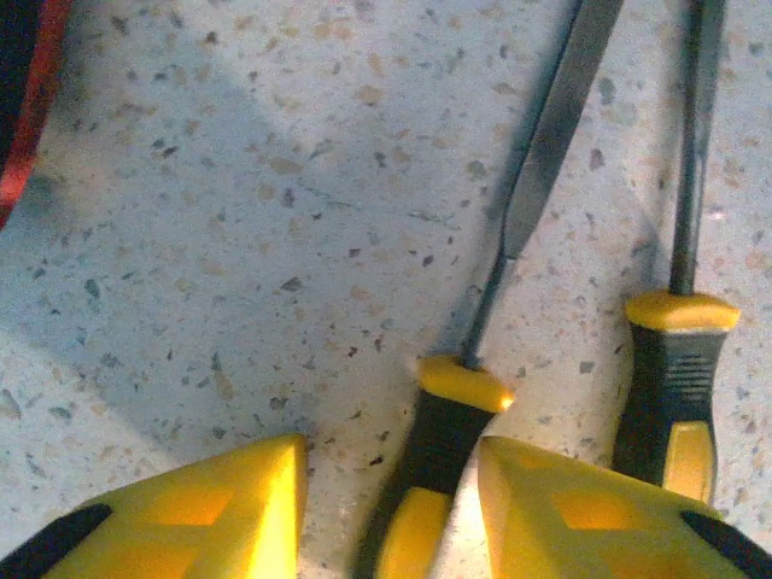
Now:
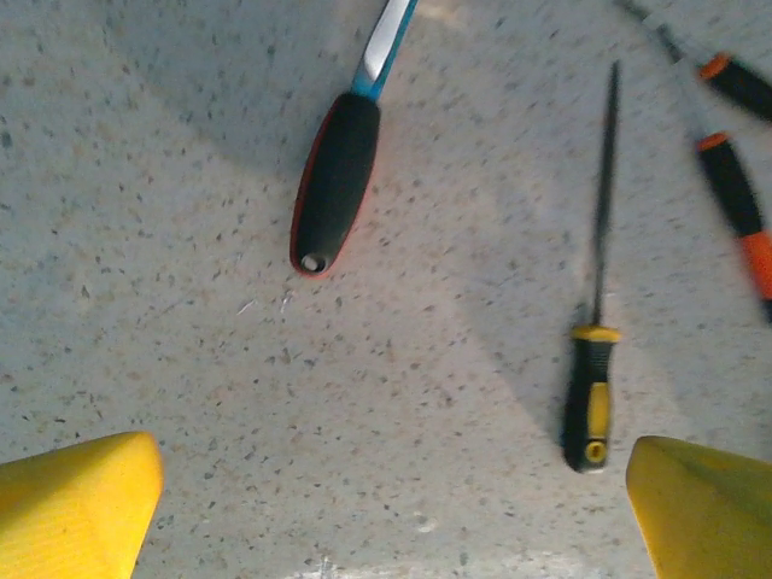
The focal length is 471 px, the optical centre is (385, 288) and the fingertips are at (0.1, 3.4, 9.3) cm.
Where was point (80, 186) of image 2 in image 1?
out of view
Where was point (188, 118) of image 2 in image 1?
out of view
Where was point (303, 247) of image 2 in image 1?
out of view
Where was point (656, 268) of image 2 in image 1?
out of view
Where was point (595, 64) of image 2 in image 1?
out of view
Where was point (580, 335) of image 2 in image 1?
[644, 320]
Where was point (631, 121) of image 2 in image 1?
out of view
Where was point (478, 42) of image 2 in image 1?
out of view
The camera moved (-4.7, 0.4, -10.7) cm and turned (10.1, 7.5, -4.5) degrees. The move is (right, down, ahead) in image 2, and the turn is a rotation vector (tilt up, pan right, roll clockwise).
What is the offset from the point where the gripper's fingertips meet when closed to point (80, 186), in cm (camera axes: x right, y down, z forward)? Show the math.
Match in image 1: out of view, so can't triangulate
Estimated depth ~ 16.3 cm
Right of the camera ~ -10.7 cm
Down from the camera ~ -3.6 cm
From the fingertips = (right, down, depth) - fingertips = (-10.7, -3.6, 16.3) - (0.1, 3.4, 9.3) = (-10.8, -7.0, 7.0) cm
Would the fingertips close on that exact spot? no
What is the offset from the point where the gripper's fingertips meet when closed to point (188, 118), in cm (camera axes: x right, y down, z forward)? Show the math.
Match in image 1: out of view, so can't triangulate
Estimated depth ~ 16.9 cm
Right of the camera = (x - centre x) * depth / focal length = (188 - 385) * 16.9 / 471 = -7.1 cm
Down from the camera = (y - centre y) * depth / focal length = (118 - 288) * 16.9 / 471 = -6.1 cm
From the fingertips = (right, down, depth) - fingertips = (-7.1, -6.1, 16.9) - (0.1, 3.4, 9.3) = (-7.2, -9.5, 7.6) cm
Would the fingertips close on that exact spot? no
